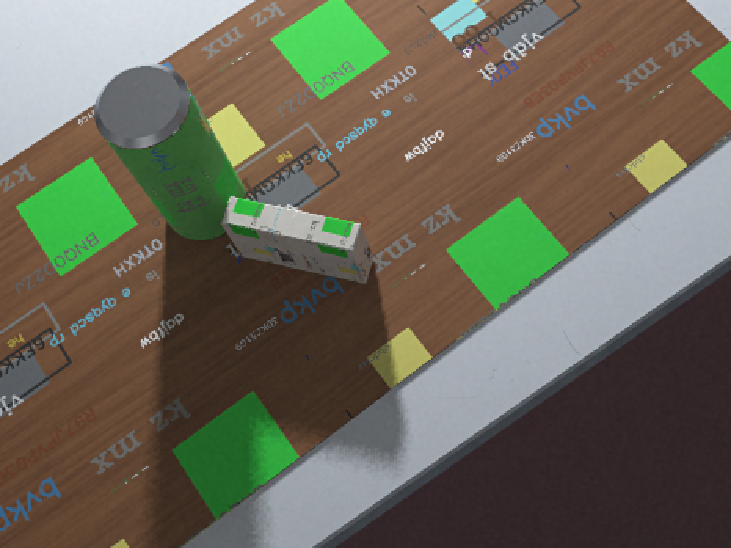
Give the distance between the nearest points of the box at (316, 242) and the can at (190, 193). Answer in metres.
0.010
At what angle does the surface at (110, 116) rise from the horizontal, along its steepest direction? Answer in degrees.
1
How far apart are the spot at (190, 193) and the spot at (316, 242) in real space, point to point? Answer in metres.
0.079
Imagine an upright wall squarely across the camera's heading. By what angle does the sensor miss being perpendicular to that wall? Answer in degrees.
23
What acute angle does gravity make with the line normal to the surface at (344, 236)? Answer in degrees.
0
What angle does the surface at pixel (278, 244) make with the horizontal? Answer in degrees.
90
